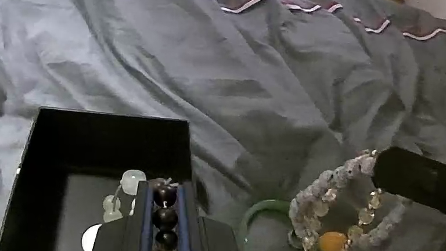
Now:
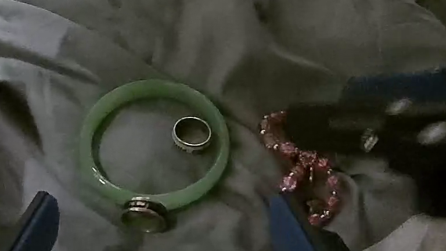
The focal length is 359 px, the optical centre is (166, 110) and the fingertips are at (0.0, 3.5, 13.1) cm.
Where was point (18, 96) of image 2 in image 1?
[203, 187]
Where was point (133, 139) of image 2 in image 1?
[267, 233]
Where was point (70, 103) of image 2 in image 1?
[234, 201]
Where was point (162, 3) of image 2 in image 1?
[295, 152]
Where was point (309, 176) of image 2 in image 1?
out of view
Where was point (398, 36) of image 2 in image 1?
[415, 208]
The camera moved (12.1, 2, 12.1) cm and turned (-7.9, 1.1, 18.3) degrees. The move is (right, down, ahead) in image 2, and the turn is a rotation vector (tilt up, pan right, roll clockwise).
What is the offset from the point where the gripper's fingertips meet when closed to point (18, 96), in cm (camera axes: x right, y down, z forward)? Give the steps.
In image 1: (203, 187)
Lens distortion: large, but it has little effect on this depth
Without the rotation = (203, 187) rotated by (7.9, -1.1, -18.3) degrees = (210, 123)
Disparity in x = 210 − 18 = 192 px
Pixels from centre = 210 − 166 = 44 px
Depth = (focal length × move right − pixels from centre × move ahead) / disparity = (359 × 12.1 − 44 × 12.1) / 192 = (4343.9 − 532.4) / 192 = 3811.5 / 192 = 19.9 cm
Right of the camera ≈ -8.6 cm
Down from the camera ≈ -0.8 cm
Offset = (right, down, depth) − fingertips = (-8.6, -0.8, 19.9) − (0.0, 3.5, 13.1) = (-8.6, -4.3, 6.8) cm
Between the fingers? no
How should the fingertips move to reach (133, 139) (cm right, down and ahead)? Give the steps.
In image 1: (267, 233)
Lens distortion: too large to triangulate
Depth by eye ≈ 18.2 cm
Right of the camera = (x − centre x) × depth / focal length = (133 − 166) × 18.2 / 359 = -1.7 cm
Down from the camera = (y − centre y) × depth / focal length = (139 − 110) × 18.2 / 359 = 1.5 cm
Offset = (right, down, depth) − fingertips = (-1.7, 1.5, 18.2) − (0.0, 3.5, 13.1) = (-1.7, -2.0, 5.1) cm
Between the fingers? no
